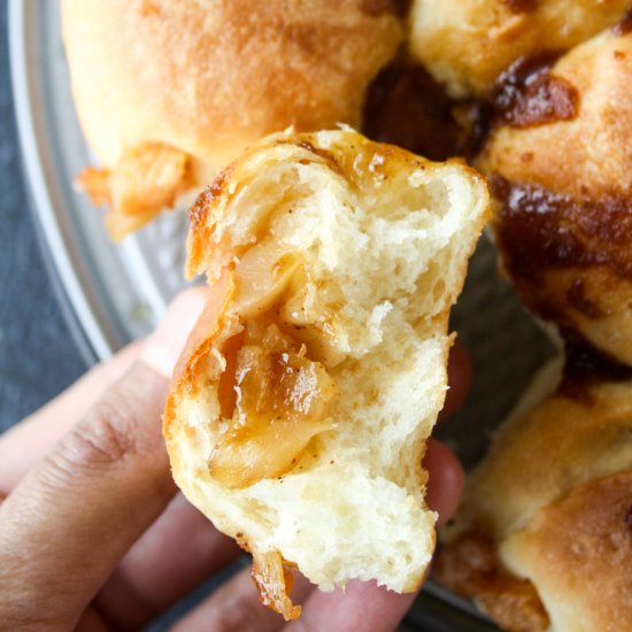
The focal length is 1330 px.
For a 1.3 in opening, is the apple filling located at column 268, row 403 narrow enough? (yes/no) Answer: yes
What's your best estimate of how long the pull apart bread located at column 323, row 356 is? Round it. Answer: 3 in
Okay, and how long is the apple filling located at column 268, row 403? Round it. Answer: 1 in
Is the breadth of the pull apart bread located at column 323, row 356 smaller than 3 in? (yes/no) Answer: yes
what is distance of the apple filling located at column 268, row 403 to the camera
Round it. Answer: 9 in
